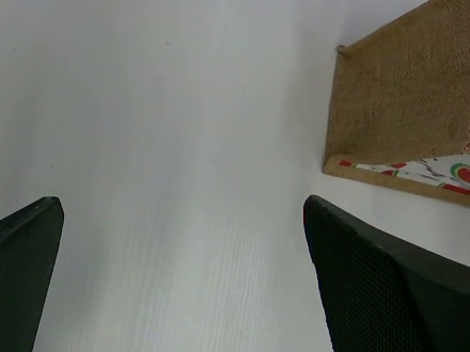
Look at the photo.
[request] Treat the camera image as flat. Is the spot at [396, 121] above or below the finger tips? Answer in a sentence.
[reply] In the camera image, the spot at [396, 121] is above the finger tips.
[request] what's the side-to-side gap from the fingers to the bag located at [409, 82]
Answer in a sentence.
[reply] The lateral offset of the bag from the gripper fingertips is 0.198 m to the right.
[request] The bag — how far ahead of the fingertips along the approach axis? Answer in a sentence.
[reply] Looking down the gripper's axis, the fingertips are behind the bag by 0.197 m.
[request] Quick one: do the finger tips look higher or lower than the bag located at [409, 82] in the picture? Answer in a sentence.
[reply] In the picture, the finger tips appear lower than the bag located at [409, 82].
